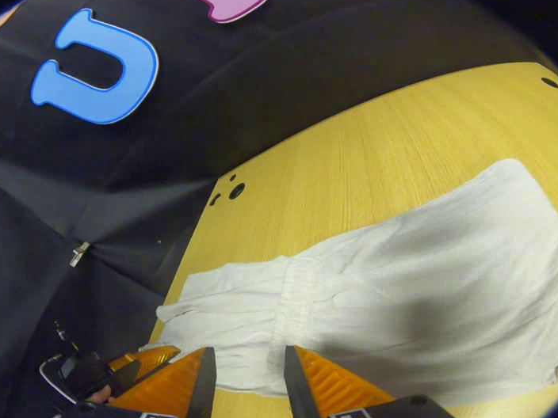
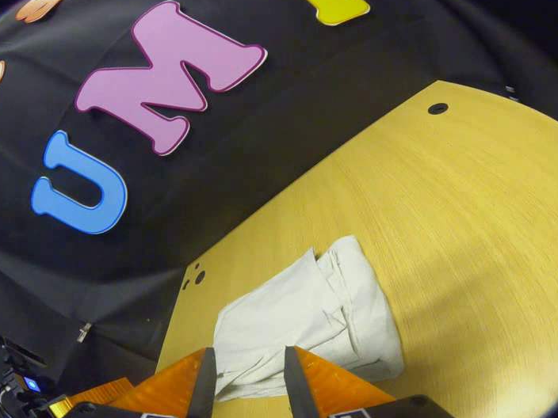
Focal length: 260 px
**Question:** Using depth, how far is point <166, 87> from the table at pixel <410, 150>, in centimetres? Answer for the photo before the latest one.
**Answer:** 50.8

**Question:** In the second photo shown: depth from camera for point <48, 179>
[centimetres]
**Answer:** 53.8

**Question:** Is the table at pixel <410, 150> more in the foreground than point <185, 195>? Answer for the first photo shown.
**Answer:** Yes

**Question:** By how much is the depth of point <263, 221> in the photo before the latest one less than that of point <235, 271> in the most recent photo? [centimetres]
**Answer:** 17.5

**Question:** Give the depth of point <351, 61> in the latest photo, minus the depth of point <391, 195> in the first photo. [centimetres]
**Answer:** 21.8

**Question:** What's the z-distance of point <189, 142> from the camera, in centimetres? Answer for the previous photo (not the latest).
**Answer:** 62.0

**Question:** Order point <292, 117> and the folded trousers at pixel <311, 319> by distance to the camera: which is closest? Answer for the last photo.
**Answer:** folded trousers at pixel <311, 319>

